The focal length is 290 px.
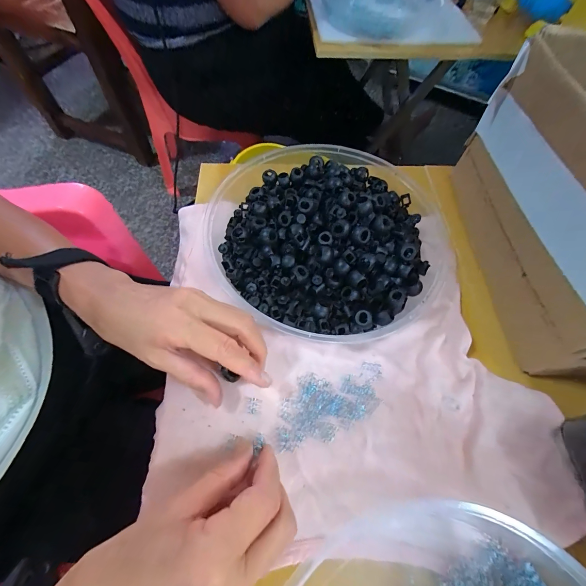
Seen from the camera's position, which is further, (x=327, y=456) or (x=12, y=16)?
(x=12, y=16)

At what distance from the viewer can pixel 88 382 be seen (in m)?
0.389

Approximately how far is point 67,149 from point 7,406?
1.132 metres

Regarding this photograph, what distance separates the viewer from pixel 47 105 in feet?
3.145

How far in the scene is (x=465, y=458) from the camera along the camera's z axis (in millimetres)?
224

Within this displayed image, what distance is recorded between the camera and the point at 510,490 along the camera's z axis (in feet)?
0.693

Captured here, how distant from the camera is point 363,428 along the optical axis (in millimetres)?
232

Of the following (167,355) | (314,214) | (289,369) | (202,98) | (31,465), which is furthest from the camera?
(202,98)

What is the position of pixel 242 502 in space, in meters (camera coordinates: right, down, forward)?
(-0.028, 0.118, 0.161)

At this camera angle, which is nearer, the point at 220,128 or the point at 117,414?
the point at 117,414

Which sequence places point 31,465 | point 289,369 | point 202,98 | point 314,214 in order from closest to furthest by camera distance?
1. point 289,369
2. point 314,214
3. point 31,465
4. point 202,98

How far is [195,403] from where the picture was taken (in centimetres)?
23.5

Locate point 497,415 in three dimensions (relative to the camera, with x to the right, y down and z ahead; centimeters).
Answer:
(17.0, 10.2, 23.8)

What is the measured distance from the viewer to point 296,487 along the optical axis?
0.687 ft

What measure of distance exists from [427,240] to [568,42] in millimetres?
210

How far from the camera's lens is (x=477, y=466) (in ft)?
0.723

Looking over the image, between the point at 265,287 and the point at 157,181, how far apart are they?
101.0 cm

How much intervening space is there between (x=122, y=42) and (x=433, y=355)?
0.828 meters

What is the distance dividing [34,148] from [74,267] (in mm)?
1176

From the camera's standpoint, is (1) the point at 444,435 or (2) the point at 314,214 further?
(2) the point at 314,214

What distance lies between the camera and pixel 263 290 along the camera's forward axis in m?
0.263

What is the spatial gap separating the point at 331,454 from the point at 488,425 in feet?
0.437

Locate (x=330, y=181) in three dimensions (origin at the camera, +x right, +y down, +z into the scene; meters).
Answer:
(0.040, -0.117, 0.302)
